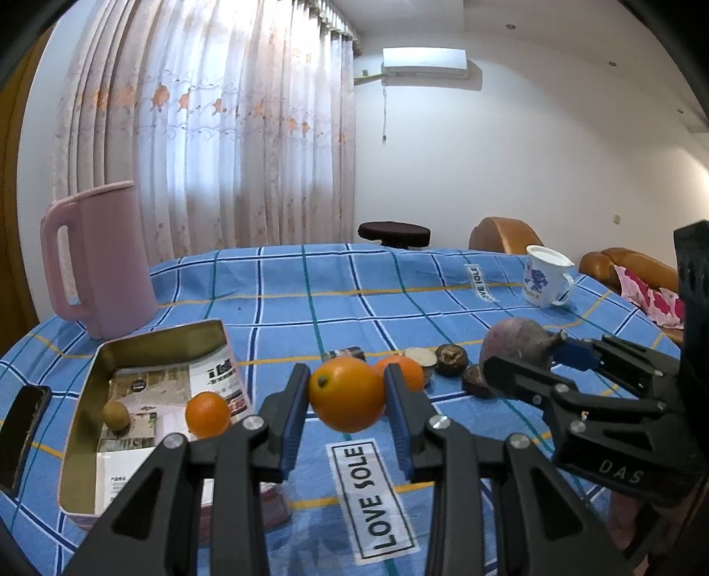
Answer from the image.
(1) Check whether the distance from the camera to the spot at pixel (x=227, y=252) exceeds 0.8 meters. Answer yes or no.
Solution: no
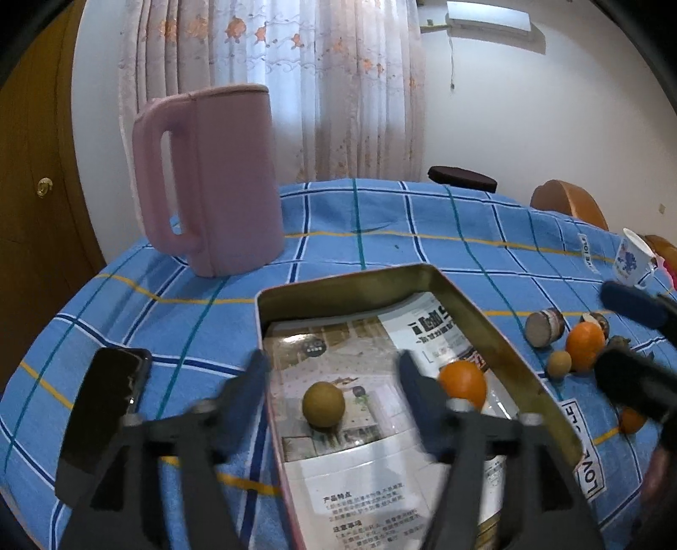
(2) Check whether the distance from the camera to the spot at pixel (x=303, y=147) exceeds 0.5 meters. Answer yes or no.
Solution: yes
